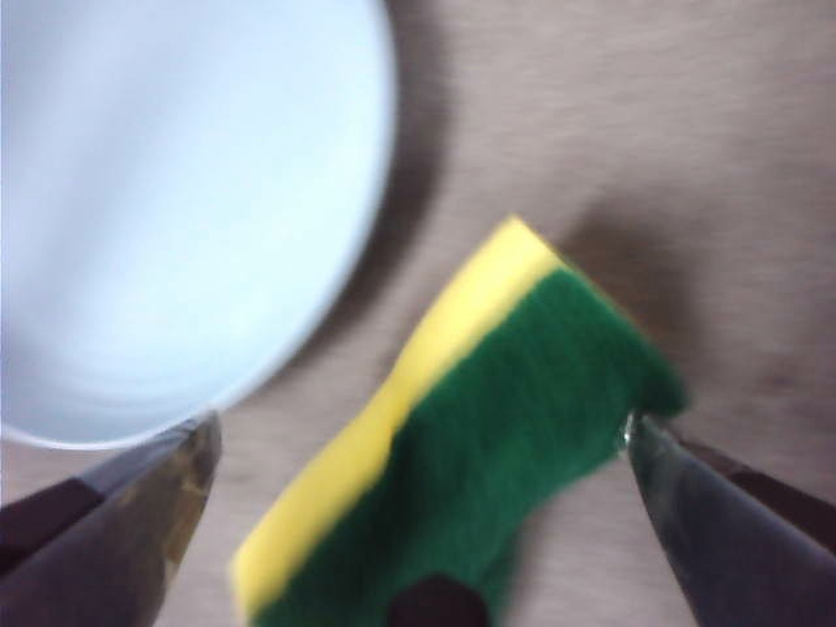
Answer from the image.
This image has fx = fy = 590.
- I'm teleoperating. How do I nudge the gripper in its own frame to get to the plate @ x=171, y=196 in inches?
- Left by 3.4 inches; up by 1.4 inches; forward by 3.4 inches
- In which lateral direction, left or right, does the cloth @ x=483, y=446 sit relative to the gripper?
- Right
